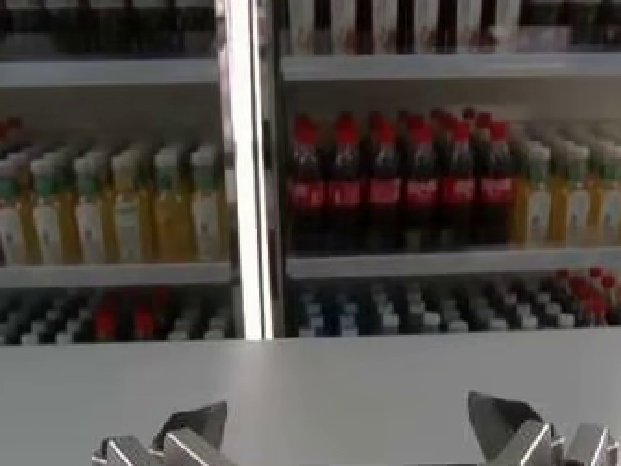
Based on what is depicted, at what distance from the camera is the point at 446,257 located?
113.2 cm

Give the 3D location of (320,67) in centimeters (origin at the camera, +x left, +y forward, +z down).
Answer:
(-1.9, 107.8, -28.2)

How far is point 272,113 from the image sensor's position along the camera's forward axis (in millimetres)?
1039

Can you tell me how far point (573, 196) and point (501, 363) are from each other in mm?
681

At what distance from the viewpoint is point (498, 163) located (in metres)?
1.123

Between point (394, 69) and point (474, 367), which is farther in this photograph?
point (394, 69)

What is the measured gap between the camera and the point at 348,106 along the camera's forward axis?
1437mm

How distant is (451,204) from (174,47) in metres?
0.575

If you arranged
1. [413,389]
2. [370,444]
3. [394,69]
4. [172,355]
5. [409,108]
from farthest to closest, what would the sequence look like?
[409,108] > [394,69] > [172,355] > [413,389] > [370,444]

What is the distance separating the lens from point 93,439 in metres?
0.457

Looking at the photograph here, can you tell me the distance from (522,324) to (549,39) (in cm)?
53.4

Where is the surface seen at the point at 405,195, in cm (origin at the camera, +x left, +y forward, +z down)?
(-17.8, 114.4, -6.9)

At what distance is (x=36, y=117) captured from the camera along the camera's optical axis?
1445mm

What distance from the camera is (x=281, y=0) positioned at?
108.6 cm

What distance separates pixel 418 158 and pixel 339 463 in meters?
0.788

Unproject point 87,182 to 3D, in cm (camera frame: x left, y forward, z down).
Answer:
(40.2, 113.8, -9.0)

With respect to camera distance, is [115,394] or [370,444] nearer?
[370,444]

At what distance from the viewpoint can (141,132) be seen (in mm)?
1459

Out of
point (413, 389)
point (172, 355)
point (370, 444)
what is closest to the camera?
point (370, 444)

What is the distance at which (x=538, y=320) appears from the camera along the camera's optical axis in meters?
1.221

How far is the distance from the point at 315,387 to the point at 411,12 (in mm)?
815

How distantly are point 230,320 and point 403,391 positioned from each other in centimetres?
79.6

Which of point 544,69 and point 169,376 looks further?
point 544,69
